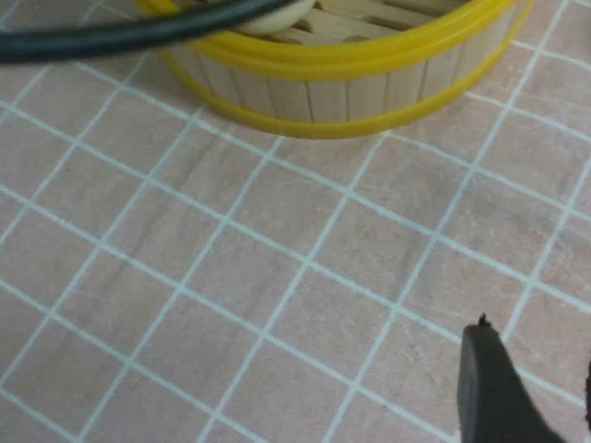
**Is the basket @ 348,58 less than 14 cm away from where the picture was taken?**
No

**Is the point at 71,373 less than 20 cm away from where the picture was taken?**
No

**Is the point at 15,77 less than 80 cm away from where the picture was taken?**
Yes

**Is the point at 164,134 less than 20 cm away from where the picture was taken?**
No

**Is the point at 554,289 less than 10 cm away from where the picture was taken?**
No

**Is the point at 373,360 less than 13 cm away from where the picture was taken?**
No

